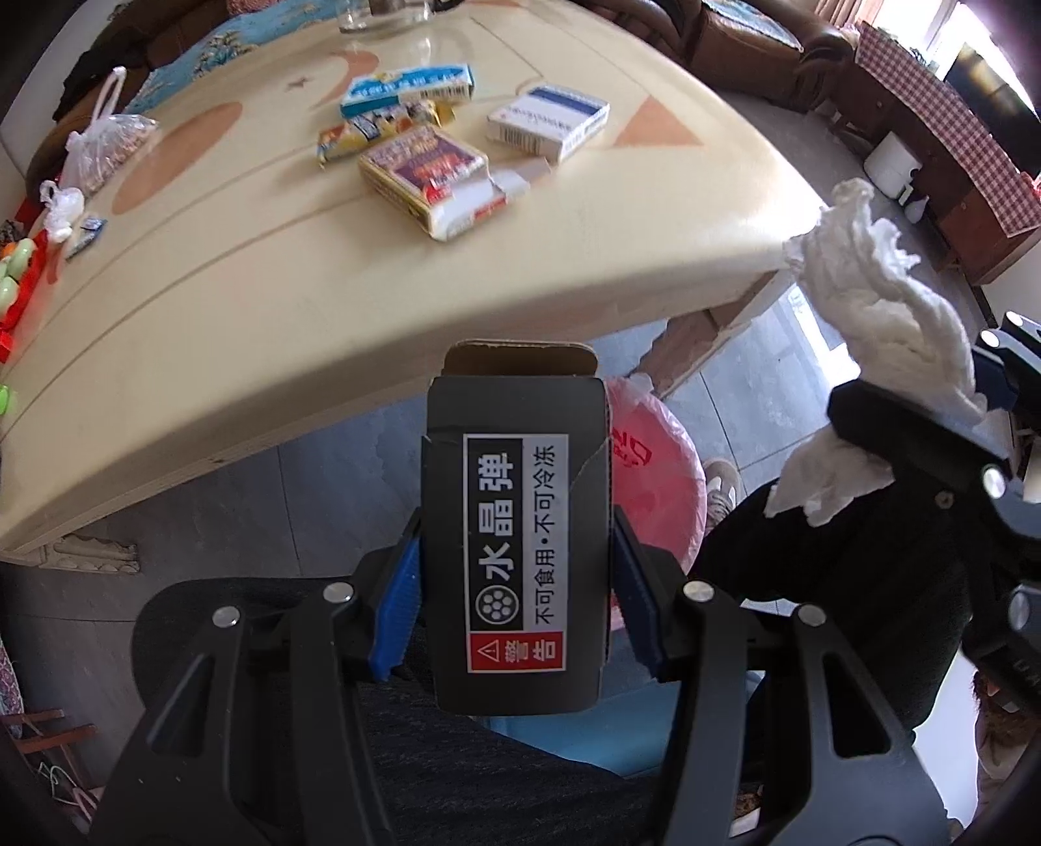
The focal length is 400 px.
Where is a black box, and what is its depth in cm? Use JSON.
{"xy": [518, 421], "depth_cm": 10.4}
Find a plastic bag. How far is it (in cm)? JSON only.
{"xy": [656, 465], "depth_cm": 44.0}
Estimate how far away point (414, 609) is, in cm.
9.1
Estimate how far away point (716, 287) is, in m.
0.27
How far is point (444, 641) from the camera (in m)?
0.10
